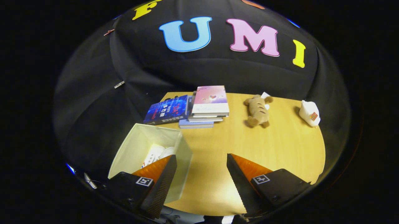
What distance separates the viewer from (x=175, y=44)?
48.2 cm

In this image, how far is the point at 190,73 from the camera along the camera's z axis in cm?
66.7

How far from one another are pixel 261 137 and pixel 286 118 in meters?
0.25

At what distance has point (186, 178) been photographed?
323 mm

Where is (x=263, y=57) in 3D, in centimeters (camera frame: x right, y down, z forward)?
(39.4, -43.2, 46.3)

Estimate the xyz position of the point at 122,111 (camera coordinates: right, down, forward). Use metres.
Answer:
(-0.704, -0.048, 0.698)

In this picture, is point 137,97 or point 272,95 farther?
point 137,97

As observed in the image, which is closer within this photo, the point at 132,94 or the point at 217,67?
the point at 217,67

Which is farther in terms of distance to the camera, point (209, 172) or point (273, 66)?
point (273, 66)

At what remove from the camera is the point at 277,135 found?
1.265 ft

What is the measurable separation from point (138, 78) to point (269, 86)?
3.497 ft

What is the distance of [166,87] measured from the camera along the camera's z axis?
814 millimetres

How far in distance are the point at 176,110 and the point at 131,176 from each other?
461 mm

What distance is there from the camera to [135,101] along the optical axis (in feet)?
2.67

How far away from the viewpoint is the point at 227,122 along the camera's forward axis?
1.627 feet

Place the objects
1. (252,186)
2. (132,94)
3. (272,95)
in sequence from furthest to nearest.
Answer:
(132,94), (272,95), (252,186)

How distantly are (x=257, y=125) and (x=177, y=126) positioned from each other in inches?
16.04

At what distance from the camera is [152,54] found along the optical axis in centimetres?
55.3

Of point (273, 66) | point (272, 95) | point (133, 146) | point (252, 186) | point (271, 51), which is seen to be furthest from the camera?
point (272, 95)

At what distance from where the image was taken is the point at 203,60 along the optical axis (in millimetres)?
577

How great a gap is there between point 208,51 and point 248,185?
2.281 feet

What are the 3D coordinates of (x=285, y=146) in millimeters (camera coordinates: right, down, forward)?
(377, 158, 335)

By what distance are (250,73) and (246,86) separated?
4.71 inches
